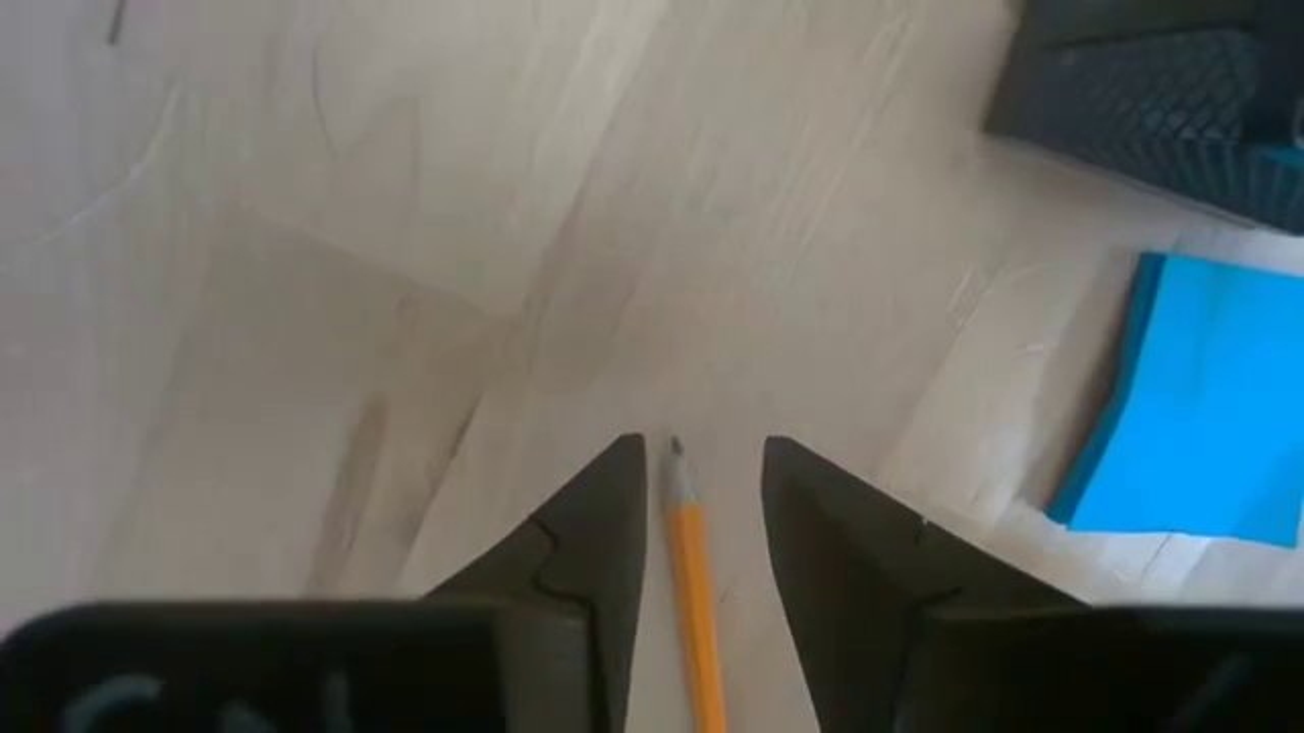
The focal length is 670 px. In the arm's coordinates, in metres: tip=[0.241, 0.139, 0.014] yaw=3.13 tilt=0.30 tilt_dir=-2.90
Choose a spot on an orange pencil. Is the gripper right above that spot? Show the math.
Orange pencil: at (685, 522)
Spot straight below the gripper: (661, 420)
Offset right in the picture: about 0.006 m
Offset up in the picture: about -0.024 m
Picture right, in the arm's axes = (cos(yaw), sin(yaw)) = (cos(3.13), sin(3.13)) = (-1.000, 0.012)
Picture up, in the arm's axes = (-sin(yaw), cos(yaw)) = (-0.012, -1.000)
Move = offset right * picture right + offset up * picture up = 0.006 * (-1.000, 0.012) + (-0.024) * (-0.012, -1.000) = (-0.006, 0.024) m
Goal = tip + move = (0.241, 0.139) + (-0.006, 0.024) = (0.235, 0.163) m
Distance to move = sqrt((-0.006)^2 + 0.024^2) = 0.025 m
Lined up (within 0.02 m)? 0.025 >= 0.02, so no
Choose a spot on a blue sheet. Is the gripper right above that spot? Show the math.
Blue sheet: at (1188, 467)
Spot straight below the gripper: (661, 420)
Offset right in the picture: about 0.148 m
Offset up in the picture: about -0.027 m
Picture right, in the arm's axes = (cos(yaw), sin(yaw)) = (cos(3.13), sin(3.13)) = (-1.000, 0.012)
Picture up, in the arm's axes = (-sin(yaw), cos(yaw)) = (-0.012, -1.000)
Move = offset right * picture right + offset up * picture up = 0.148 * (-1.000, 0.012) + (-0.027) * (-0.012, -1.000) = (-0.148, 0.029) m
Goal = tip + move = (0.241, 0.139) + (-0.148, 0.029) = (0.093, 0.168) m
Distance to move = sqrt((-0.148)^2 + 0.029^2) = 0.151 m
Lined up (within 0.02 m)? 0.151 >= 0.02, so no
